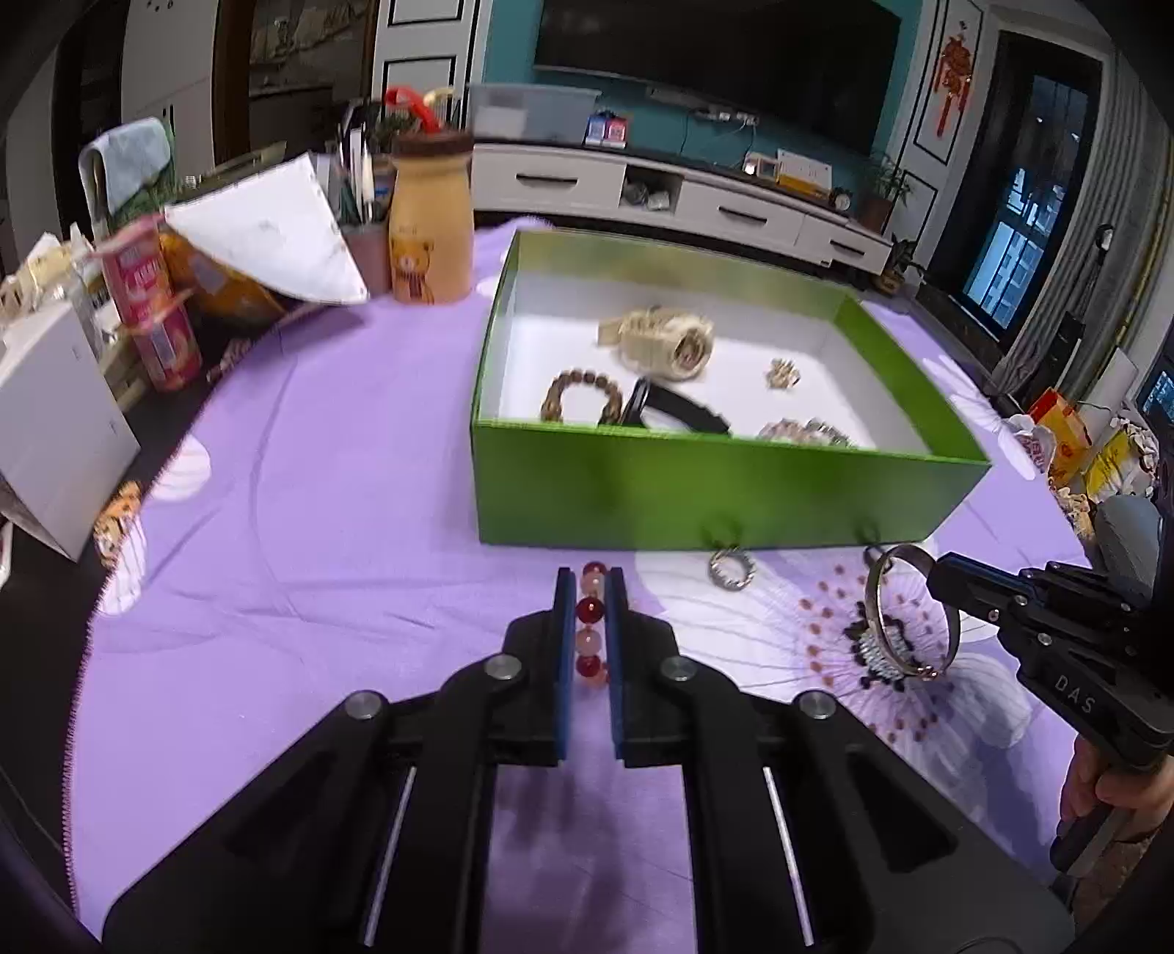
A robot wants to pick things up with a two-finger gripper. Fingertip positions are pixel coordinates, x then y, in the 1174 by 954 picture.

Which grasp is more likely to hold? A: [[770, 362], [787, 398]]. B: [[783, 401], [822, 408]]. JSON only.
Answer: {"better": "A", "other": "misses"}

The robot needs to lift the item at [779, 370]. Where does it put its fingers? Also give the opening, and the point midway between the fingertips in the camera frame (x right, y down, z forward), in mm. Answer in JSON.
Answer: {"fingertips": [[769, 361], [787, 399]], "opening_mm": 49, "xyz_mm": [146, -66, 318]}

